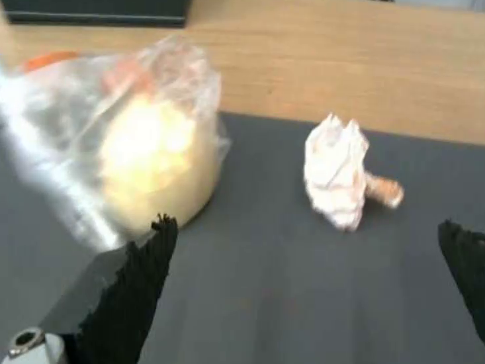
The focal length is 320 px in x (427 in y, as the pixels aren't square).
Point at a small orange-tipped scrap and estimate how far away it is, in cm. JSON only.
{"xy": [384, 190], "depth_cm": 21.6}
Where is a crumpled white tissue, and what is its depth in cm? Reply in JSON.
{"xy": [336, 170], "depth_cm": 20.6}
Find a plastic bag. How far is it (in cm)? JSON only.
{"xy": [132, 150], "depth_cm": 17.9}
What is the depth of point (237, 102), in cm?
30.2
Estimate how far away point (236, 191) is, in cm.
23.1
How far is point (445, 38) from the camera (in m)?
0.40
